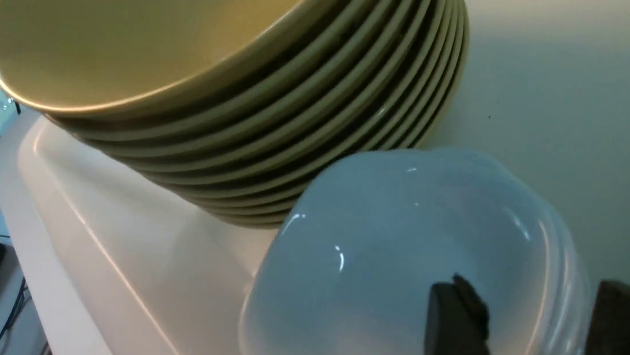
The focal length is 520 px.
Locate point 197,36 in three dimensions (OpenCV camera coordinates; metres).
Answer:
(-0.082, -0.099, 0.372)

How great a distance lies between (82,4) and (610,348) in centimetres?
34.1

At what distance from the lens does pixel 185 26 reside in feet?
1.22

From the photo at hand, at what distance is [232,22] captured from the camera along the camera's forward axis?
36.9 cm

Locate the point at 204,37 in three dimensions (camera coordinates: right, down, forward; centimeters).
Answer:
(-7.7, -9.8, 37.2)

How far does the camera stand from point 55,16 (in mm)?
319

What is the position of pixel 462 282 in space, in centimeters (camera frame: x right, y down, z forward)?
(6.2, 4.4, 21.6)

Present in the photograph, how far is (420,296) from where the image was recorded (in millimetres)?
230

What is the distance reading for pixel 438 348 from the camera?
0.09 metres

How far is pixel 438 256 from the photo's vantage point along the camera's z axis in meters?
0.23

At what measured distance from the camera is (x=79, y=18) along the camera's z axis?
0.33 metres

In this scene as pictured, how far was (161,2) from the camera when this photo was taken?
366mm

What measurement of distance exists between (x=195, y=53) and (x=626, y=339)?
33.1cm

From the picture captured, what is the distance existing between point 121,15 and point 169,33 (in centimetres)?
3.2

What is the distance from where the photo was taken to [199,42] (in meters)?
0.37

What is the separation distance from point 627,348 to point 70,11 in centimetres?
34.0
